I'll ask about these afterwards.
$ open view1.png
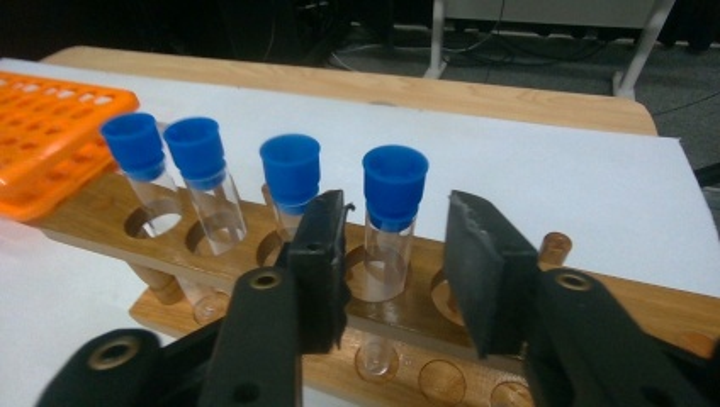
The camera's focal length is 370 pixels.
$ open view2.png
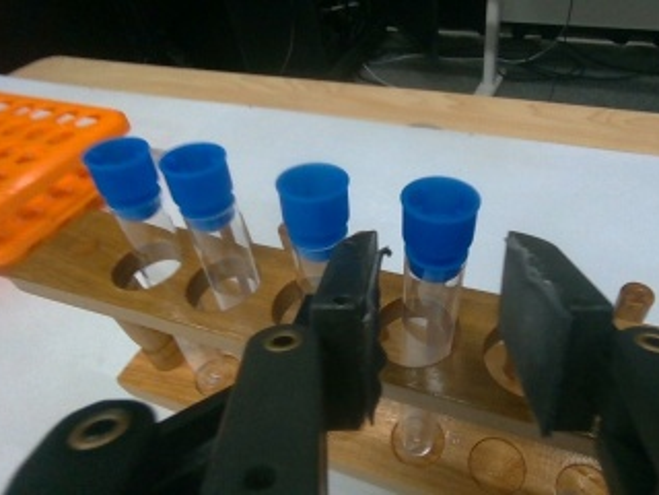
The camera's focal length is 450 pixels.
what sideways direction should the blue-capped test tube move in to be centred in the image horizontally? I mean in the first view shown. right
